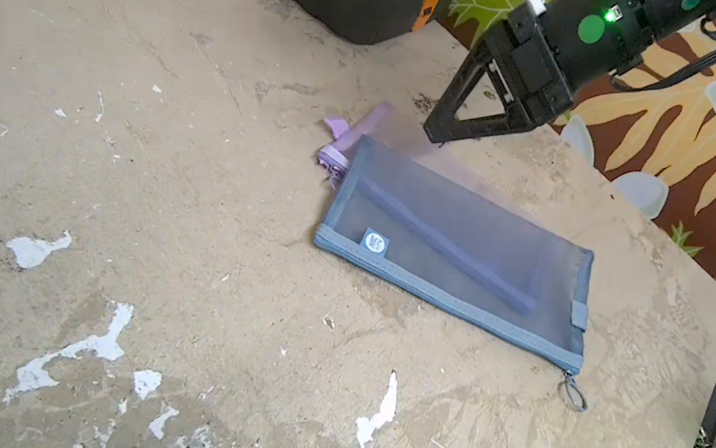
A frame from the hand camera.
**Question:** Depth estimate for the point at (207, 243), please.
**Answer:** ~36.5 cm.

**Question:** Pick the farther one: the point at (690, 315) or the point at (251, 372).
**Answer:** The point at (690, 315).

**Question:** Could you work out the distance between the point at (625, 216) and the point at (690, 315)?
**Answer:** ~12.7 cm.

